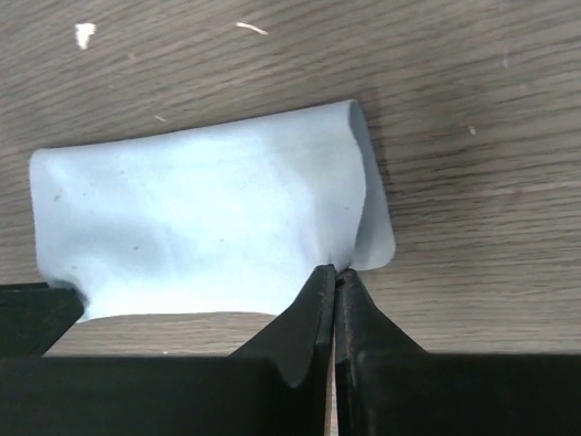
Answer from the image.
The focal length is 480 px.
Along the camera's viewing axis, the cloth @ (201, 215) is 6.8 in out.
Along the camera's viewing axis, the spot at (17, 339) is 7.1 in out.
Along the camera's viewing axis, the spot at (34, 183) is 7.9 in out.
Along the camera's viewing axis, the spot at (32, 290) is 7.3 in out.
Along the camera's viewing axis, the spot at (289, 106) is 5.8 in out.
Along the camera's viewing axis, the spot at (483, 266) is 5.5 in out.
